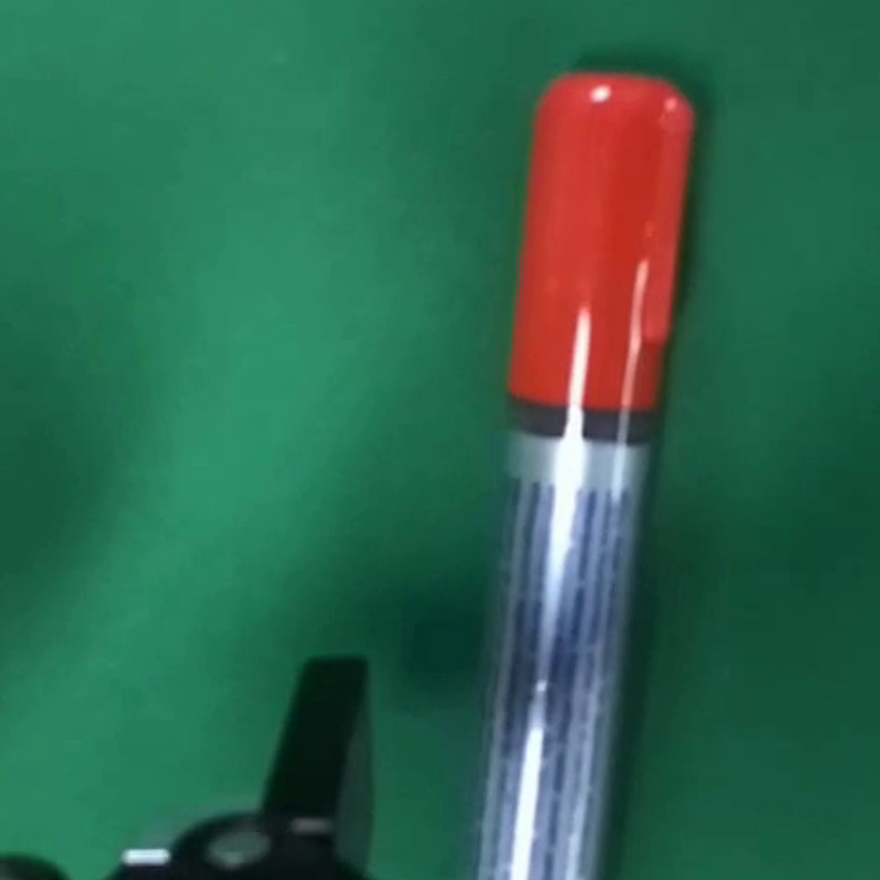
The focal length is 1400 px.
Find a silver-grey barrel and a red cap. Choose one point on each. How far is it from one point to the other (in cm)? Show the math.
Silver-grey barrel: at (565, 529), depth ≈ 16.2 cm
Red cap: at (607, 167), depth ≈ 15.3 cm
Offset in the image plane ≈ 4.0 cm
Depth offset = 16.2 − 15.3 = 0.9 cm
Straight-line distance = √(offset in the image plane² + depth offset²) = √(4.0² + 0.9²) = 4.1 cm
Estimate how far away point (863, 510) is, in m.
0.179
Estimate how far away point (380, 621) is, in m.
0.180
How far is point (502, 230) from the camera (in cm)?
16.8
